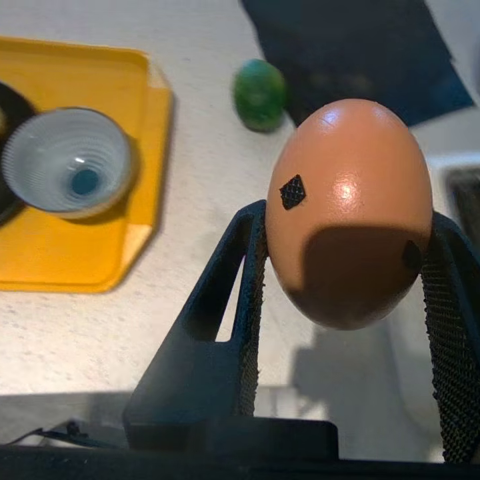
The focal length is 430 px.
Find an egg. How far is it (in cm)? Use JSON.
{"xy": [350, 187], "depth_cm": 9.1}
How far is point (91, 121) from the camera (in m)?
0.439
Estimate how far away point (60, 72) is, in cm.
51.0
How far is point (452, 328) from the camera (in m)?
0.093
